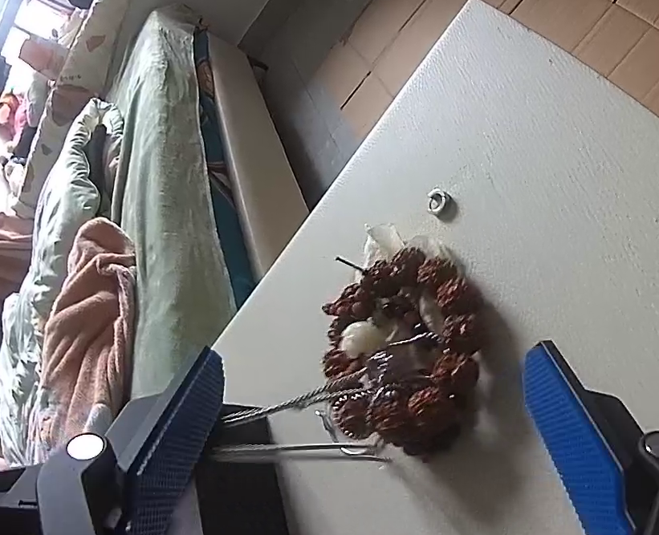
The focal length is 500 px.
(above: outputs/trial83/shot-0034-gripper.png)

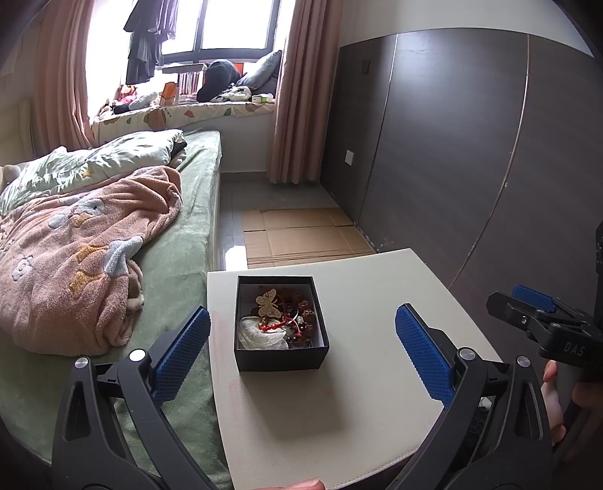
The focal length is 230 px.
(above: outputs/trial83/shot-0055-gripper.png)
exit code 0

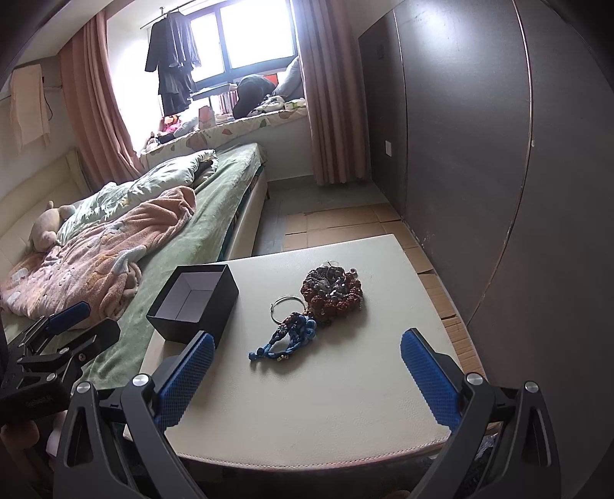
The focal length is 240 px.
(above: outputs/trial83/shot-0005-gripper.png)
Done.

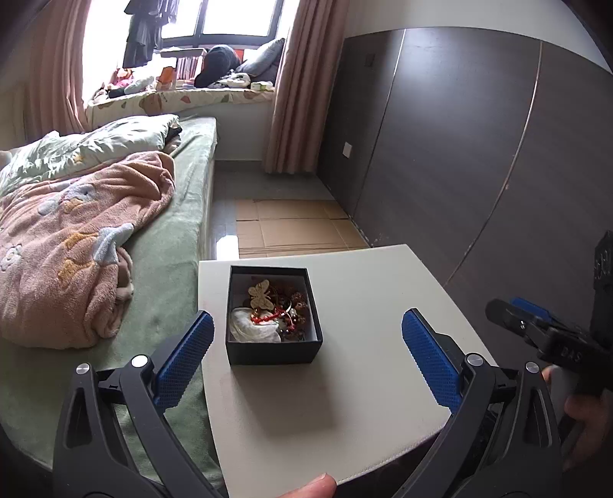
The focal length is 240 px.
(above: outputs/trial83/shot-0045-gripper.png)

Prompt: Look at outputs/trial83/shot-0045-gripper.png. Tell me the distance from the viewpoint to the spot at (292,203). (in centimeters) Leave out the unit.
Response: 150.2

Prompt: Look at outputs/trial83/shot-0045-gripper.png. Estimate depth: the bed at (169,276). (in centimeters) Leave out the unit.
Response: 33.6

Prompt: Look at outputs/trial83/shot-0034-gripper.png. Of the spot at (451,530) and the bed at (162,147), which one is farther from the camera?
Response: bed at (162,147)

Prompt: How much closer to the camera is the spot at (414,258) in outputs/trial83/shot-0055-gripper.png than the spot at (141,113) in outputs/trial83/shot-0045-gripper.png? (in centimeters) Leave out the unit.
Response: 70.1

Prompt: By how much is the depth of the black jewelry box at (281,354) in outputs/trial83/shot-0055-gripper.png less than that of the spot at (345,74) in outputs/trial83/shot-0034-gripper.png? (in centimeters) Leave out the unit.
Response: 99.2

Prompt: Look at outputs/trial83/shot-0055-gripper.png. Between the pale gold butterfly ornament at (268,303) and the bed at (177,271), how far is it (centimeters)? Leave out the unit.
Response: 19.3

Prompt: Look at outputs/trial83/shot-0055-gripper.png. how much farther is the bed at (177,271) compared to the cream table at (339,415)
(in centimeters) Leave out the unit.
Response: 15.9

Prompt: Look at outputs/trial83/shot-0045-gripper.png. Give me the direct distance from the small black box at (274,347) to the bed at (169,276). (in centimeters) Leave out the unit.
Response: 22.5

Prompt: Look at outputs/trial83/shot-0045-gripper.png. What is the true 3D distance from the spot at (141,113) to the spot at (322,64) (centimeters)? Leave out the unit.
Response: 134.2

